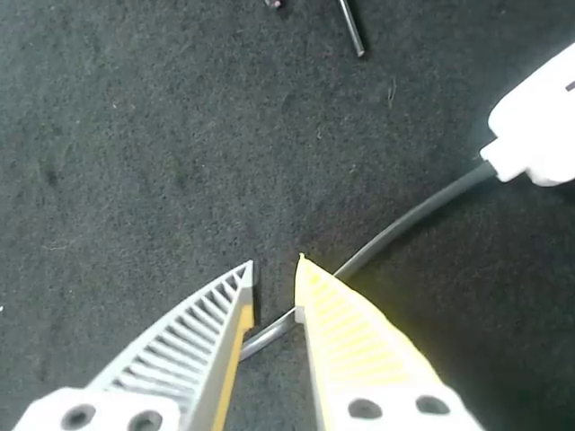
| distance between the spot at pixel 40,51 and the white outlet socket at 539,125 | 195 mm |
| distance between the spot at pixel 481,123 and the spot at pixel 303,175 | 58 mm |
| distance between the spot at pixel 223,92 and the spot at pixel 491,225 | 103 mm |
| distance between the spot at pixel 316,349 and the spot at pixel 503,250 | 72 mm |
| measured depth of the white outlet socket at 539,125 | 104 mm |
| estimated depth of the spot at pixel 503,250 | 123 mm |
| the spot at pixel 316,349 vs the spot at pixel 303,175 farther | the spot at pixel 303,175 |
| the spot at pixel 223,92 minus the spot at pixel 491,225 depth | 30 mm |
